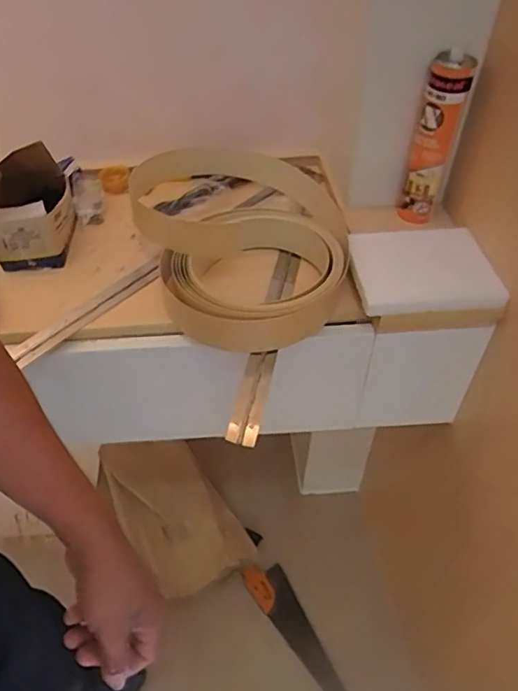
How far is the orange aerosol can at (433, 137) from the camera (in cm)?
70.1
